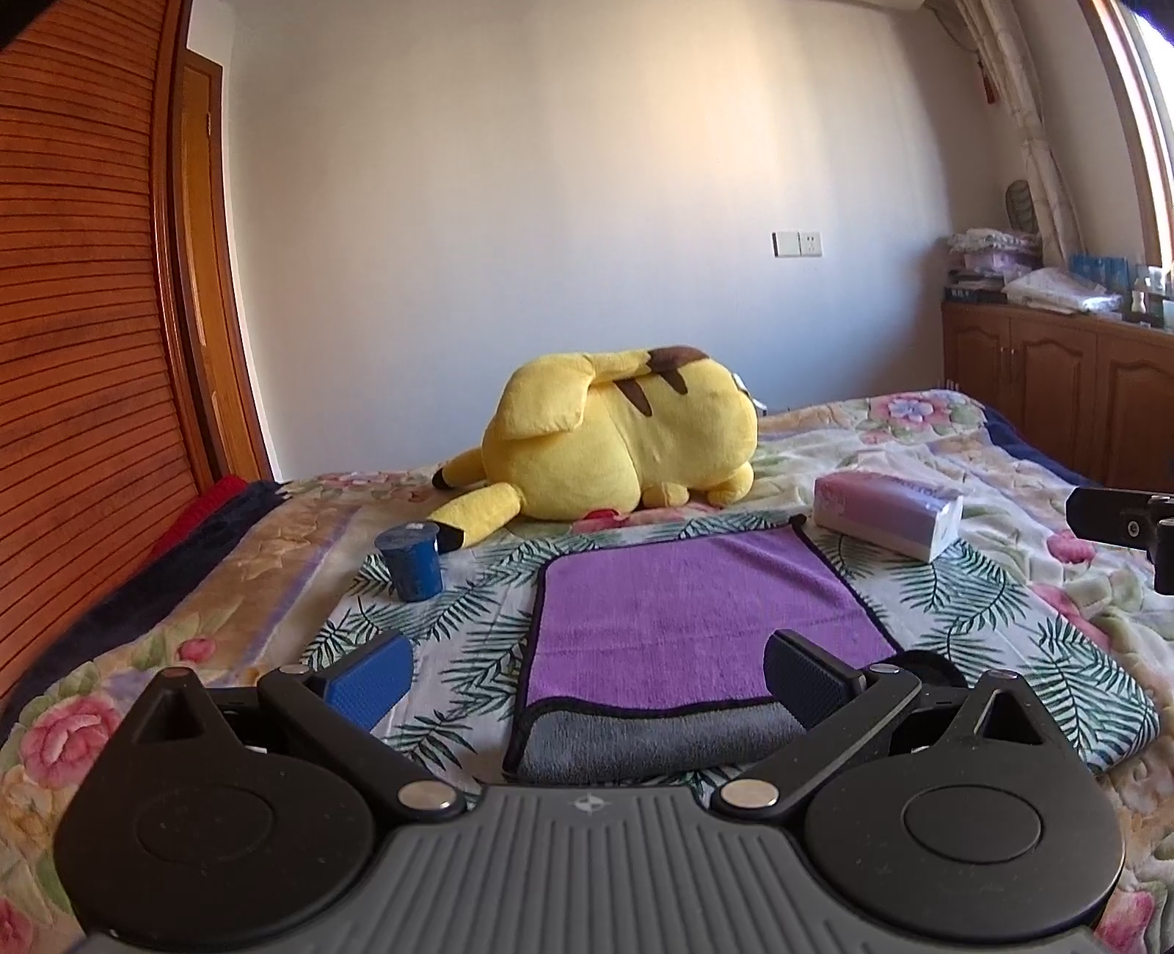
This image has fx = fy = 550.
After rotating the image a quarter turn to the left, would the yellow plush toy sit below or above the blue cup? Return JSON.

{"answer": "above"}

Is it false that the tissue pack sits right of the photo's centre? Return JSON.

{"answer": "no"}

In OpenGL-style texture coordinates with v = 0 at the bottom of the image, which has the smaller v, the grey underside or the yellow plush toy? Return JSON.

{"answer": "the grey underside"}

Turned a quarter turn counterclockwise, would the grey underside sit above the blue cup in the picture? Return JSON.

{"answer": "yes"}

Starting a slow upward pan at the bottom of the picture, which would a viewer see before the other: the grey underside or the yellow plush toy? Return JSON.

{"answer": "the grey underside"}

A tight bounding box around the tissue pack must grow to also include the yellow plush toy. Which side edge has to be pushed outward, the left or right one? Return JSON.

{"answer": "left"}

